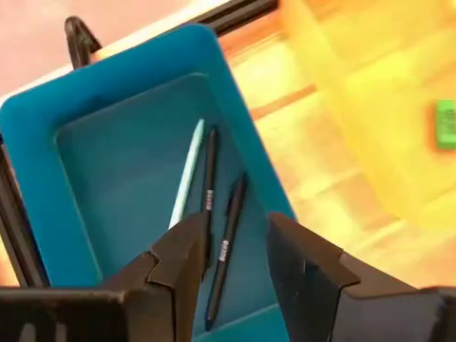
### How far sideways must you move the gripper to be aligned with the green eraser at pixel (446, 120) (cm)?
21.2cm right.

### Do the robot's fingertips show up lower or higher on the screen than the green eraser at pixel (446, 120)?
Lower.

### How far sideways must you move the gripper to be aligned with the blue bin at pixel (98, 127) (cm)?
12.4cm left.

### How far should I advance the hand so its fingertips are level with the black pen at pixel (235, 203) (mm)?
165mm.

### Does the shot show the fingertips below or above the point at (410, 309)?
Above.

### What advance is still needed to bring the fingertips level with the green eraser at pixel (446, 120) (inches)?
7.6in.

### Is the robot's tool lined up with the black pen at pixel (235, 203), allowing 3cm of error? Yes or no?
No.

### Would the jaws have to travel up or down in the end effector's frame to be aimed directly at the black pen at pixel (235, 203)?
Down.

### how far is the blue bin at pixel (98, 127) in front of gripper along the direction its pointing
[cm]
20.7cm.

